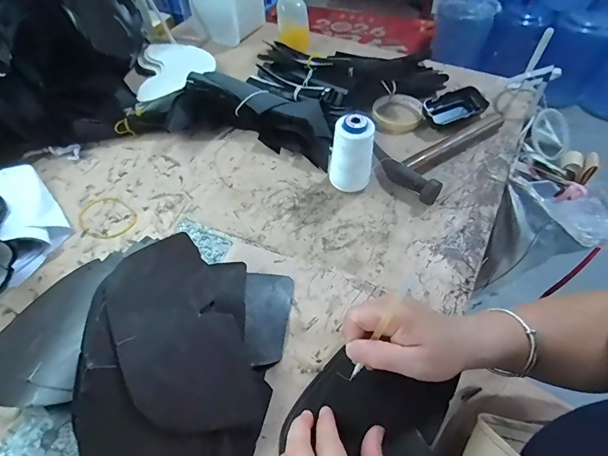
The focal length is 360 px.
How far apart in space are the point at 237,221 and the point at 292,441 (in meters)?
0.285

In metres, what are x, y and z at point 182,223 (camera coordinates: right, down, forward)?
(-0.156, -0.005, 0.458)

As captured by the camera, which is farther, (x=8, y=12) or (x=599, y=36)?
(x=599, y=36)

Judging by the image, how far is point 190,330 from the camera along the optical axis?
0.320 metres

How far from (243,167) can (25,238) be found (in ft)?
0.956

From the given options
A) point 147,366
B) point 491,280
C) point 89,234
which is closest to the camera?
point 147,366

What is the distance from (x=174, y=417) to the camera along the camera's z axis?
0.934 feet

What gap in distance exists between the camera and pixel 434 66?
2.105 ft

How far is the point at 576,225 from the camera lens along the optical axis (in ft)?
1.791

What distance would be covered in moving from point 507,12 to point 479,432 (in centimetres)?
175.8

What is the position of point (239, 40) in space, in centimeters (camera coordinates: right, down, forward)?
(-13.6, -39.7, 75.1)

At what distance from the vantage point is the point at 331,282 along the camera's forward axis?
396 millimetres

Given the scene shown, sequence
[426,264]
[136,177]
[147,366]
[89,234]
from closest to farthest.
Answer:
[147,366]
[426,264]
[89,234]
[136,177]

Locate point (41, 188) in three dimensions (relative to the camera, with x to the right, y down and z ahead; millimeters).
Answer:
(-368, -55, 500)

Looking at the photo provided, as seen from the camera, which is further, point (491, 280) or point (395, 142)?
point (491, 280)

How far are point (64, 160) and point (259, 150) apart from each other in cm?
30.4

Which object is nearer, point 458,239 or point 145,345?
point 145,345

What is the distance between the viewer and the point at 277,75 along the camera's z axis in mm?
649

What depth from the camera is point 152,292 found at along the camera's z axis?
0.327m

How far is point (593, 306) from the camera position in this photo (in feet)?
1.100

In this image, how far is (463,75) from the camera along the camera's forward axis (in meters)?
0.635

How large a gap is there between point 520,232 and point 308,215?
34.0 cm

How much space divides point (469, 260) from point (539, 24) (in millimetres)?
1582
